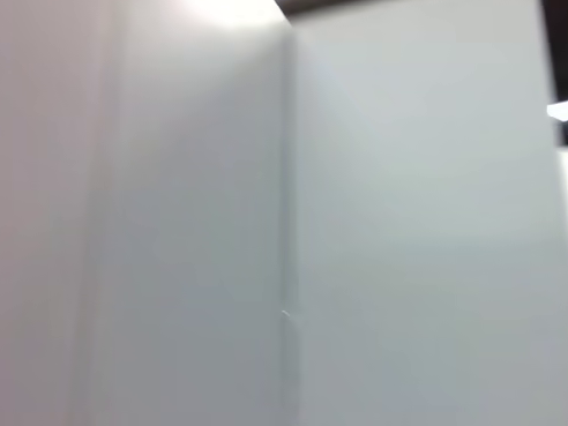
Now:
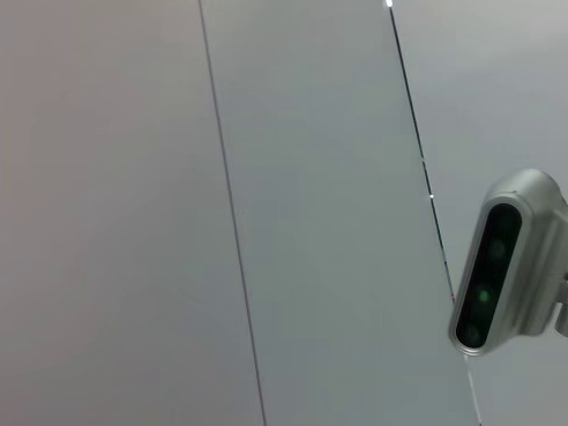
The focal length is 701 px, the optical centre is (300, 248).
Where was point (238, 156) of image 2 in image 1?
[135, 281]
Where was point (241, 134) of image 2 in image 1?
[145, 262]
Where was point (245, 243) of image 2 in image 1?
[117, 365]
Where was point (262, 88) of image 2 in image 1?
[178, 226]
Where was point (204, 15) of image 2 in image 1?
[142, 150]
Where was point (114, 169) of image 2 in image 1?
[7, 264]
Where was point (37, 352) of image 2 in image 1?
out of view
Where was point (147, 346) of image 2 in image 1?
out of view
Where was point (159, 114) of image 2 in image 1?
[69, 225]
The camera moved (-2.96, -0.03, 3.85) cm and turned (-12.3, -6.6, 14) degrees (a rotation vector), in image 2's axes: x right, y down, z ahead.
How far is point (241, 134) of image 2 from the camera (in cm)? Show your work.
Match in image 1: (145, 262)
Lens distortion: small
Without the rotation = (145, 262) rotated by (12.3, 6.6, -14) degrees = (216, 140)
Shift in x = 216 - 241 = -25 px
Pixels from centre = 216 - 300 = -84 px
Depth = (focal length · move right - pixels from centre · move ahead) / shift = (701 · (-2.96) - (-84) · 3.85) / (-25) = (-2074.96 - (-323.4)) / (-25) = -1751.56 / (-25) = 70.1 cm
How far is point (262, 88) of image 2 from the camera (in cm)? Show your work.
Match in image 1: (178, 226)
Lens distortion: small
Without the rotation = (178, 226) rotated by (12.3, 6.6, -14) degrees = (237, 96)
Shift in x = 237 - 262 = -25 px
Pixels from centre = 237 - 300 = -63 px
Depth = (focal length · move right - pixels from centre · move ahead) / shift = (701 · (-2.96) - (-63) · 3.85) / (-25) = (-2074.96 - (-242.55)) / (-25) = -1832.41 / (-25) = 73.3 cm
